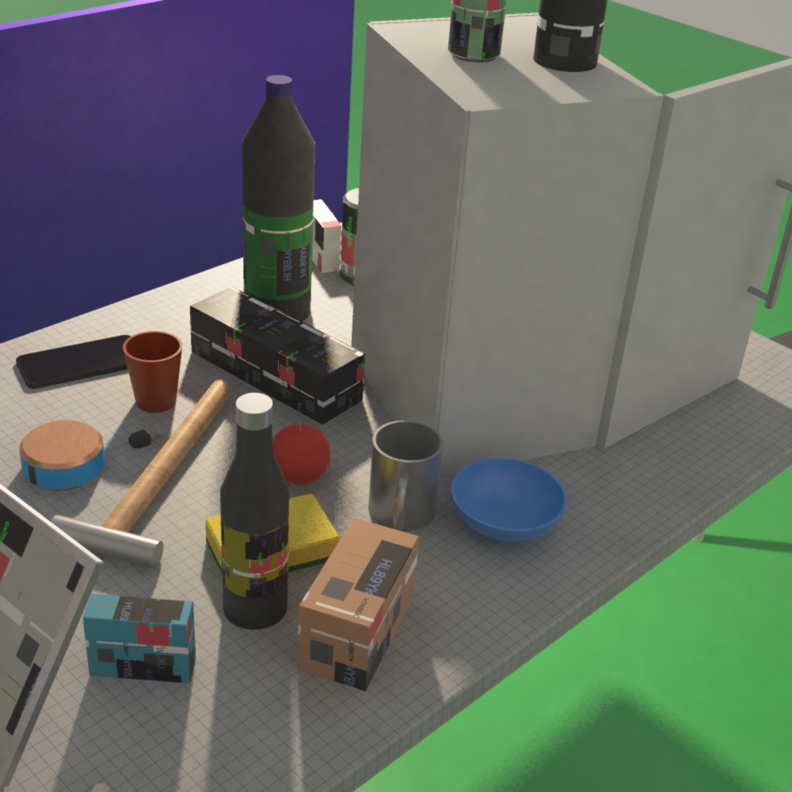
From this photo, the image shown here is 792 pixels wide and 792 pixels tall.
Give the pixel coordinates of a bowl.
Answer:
(508, 499)

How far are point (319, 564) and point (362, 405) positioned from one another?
0.280 m

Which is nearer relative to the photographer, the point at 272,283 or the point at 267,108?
the point at 267,108

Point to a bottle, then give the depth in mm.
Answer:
(254, 522), 1015 mm

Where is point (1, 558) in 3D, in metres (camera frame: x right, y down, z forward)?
(-0.314, 0.130, 0.947)

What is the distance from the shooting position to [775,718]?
84.07 inches

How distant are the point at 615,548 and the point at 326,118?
1.077 m

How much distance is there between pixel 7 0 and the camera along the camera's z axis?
5.334 m

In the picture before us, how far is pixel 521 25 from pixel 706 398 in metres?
0.501

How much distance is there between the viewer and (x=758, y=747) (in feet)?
6.821

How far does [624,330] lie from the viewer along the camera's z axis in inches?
49.86

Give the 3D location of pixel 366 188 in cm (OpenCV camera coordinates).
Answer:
(-3.3, -23.3, 133.7)

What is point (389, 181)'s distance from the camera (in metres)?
1.266

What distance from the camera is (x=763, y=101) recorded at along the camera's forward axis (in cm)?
122.6

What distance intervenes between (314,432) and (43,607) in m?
0.400

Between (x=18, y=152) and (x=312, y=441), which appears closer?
(x=312, y=441)

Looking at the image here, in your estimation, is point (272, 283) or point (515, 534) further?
point (272, 283)

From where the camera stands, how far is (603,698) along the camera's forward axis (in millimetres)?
2149

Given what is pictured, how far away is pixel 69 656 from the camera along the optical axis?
1.045 metres
